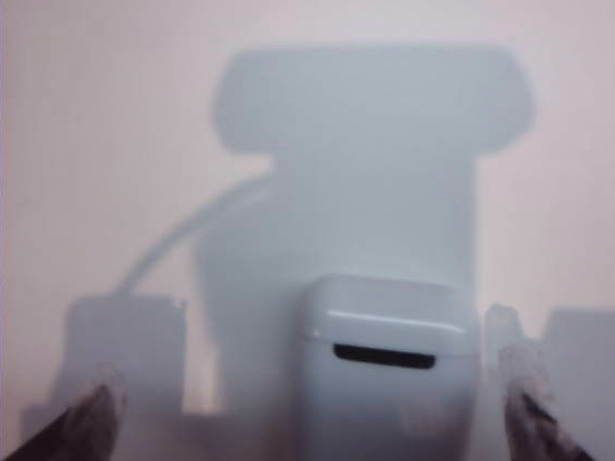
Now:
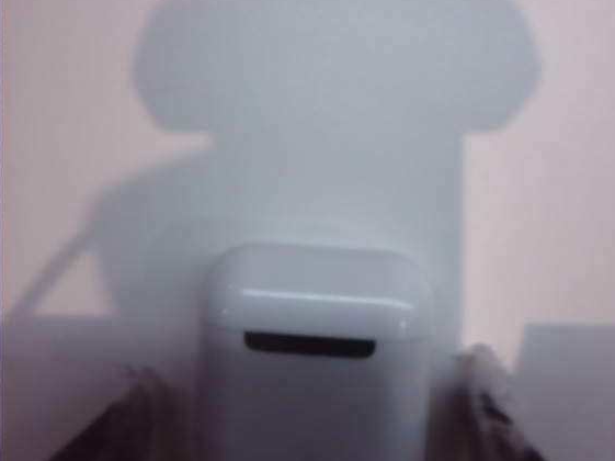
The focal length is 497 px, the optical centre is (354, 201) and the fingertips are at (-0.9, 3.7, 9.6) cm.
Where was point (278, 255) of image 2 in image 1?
[357, 285]
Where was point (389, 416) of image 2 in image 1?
[446, 416]
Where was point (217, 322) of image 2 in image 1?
[312, 336]
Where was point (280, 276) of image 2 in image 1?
[360, 302]
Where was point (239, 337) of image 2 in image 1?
[330, 348]
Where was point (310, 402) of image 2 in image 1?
[385, 402]
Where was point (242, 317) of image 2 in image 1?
[332, 333]
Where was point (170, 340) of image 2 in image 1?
[265, 354]
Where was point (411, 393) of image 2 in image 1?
[465, 398]
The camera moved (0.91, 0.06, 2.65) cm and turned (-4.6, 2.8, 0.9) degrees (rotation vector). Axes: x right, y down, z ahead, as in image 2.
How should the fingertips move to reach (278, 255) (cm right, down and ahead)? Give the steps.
In image 1: (357, 285)
Lens distortion: small
Without the rotation = (357, 285) rotated by (4.6, -2.8, -0.9) degrees = (334, 245)
Disparity in x = 334 - 278 = 56 px
Pixels from centre = 334 - 354 = -20 px
Depth = (focal length * move right - pixels from centre * move ahead) / disparity = (497 * 0.91 - (-20) * 2.65) / 56 = (452.27 - (-53)) / 56 = 505.27 / 56 = 9.0 cm
Right of the camera = (x - centre x) * depth / focal length = (278 - 354) * 9.0 / 497 = -1.4 cm
Down from the camera = (y - centre y) * depth / focal length = (255 - 201) * 9.0 / 497 = 1.0 cm
Offset = (right, down, depth) - fingertips = (-1.4, 1.0, 9.0) - (-0.9, 3.7, 9.6) = (-0.5, -2.7, -0.6) cm
Would closing now pinch that exact spot? no
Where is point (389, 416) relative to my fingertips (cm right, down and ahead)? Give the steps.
In image 1: (446, 416)
Lens distortion: small
Without the rotation = (446, 416) rotated by (4.6, -2.8, -0.9) degrees = (422, 367)
Disparity in y = 367 - 416 = -49 px
Pixels from centre = 367 - 201 = 166 px
Depth = (focal length * move down - pixels from centre * move ahead) / disparity = (497 * 0.06 - 166 * 2.65) / (-49) = (29.82 - 439.9) / (-49) = -410.08 / (-49) = 8.4 cm
Right of the camera = (x - centre x) * depth / focal length = (389 - 354) * 8.4 / 497 = 0.6 cm
Down from the camera = (y - centre y) * depth / focal length = (416 - 201) * 8.4 / 497 = 3.6 cm
Offset = (right, down, depth) - fingertips = (0.6, 3.6, 8.4) - (-0.9, 3.7, 9.6) = (1.5, -0.1, -1.2) cm
Would closing now pinch that exact spot? yes
